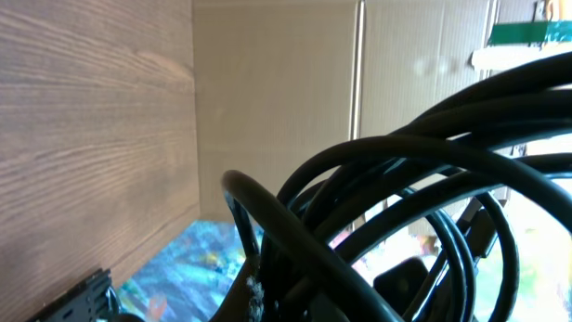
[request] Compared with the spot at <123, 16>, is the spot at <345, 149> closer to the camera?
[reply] Yep.
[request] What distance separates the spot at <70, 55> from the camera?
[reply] 42.5 centimeters.
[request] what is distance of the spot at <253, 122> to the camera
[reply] 82.5 centimeters.
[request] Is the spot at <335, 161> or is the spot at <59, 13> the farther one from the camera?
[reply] The spot at <59, 13>.
